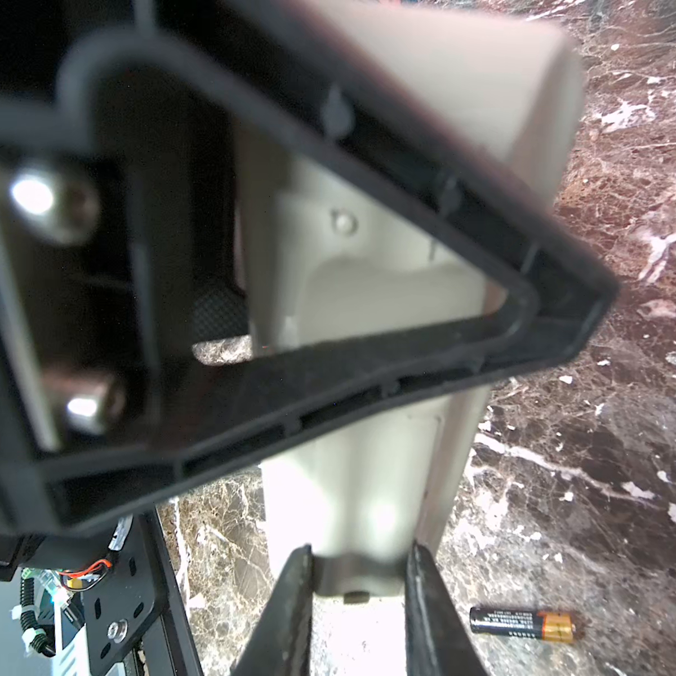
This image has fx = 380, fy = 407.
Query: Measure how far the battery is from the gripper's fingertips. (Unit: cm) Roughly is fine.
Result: 12 centimeters
